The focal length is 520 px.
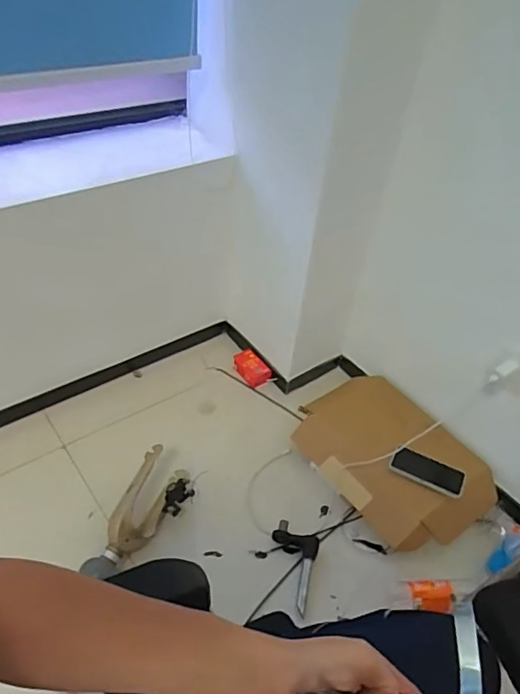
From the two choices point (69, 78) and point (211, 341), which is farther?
point (211, 341)

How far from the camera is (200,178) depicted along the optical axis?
48.53 inches

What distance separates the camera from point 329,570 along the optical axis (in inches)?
44.51

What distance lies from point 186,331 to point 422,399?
2.195 ft

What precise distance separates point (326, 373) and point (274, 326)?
0.686 feet

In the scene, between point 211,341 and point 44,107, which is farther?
point 211,341

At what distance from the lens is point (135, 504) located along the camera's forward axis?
107.2 cm

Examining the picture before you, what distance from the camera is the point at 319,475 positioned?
123.8 cm

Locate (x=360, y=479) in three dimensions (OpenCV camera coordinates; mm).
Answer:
(231, 303, 1177)

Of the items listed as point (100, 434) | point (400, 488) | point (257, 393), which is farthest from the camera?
point (257, 393)

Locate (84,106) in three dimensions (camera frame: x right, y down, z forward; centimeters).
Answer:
(-39.2, -53.5, 117.4)

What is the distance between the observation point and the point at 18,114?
1.076 m

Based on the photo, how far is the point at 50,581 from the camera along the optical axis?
14.58 inches

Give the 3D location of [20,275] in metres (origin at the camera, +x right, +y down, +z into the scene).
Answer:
(-0.496, -0.148, 1.075)

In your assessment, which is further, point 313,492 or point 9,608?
point 313,492

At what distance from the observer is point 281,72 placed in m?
1.056

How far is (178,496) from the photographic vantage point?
3.726ft

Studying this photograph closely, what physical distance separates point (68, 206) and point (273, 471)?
749 mm

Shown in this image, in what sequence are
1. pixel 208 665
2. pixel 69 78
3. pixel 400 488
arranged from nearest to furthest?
pixel 208 665 < pixel 69 78 < pixel 400 488

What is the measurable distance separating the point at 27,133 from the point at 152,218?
311 mm

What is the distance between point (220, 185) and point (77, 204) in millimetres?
369

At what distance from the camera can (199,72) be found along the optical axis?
1155mm

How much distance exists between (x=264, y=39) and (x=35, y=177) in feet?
1.717
